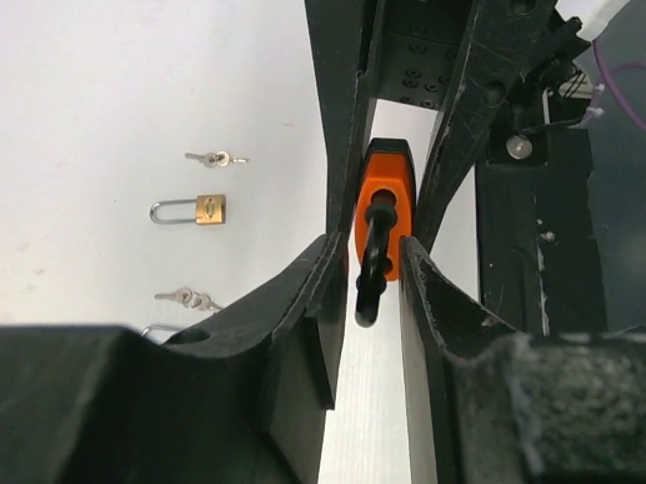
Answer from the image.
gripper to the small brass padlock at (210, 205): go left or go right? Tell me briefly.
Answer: My answer: left.
